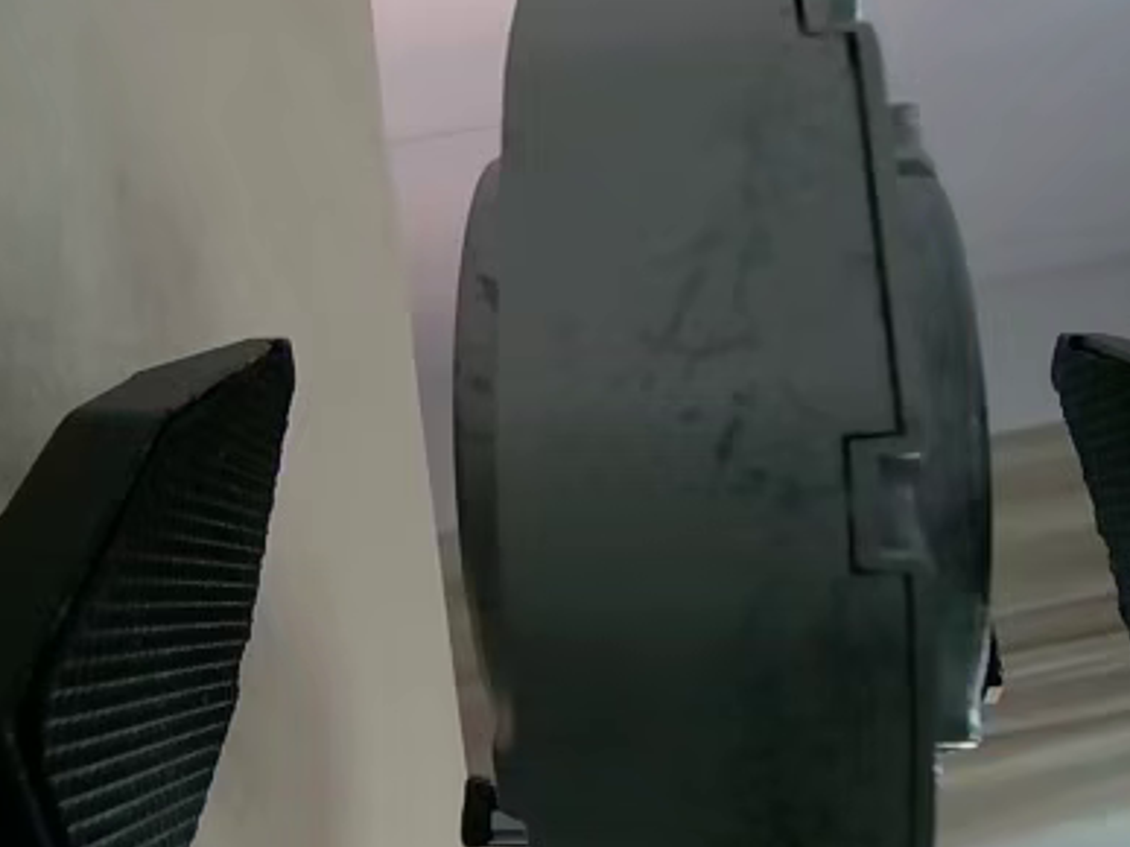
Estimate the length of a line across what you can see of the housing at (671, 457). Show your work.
True size ≈ 4.3 cm
Endpoints: (460, 468), (988, 441)
Size in the image = sqrt((988 - 460)^2 + (468 - 441)^2) = 529 px
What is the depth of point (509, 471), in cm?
8.3
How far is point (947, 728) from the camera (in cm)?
9.0
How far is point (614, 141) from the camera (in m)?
0.095
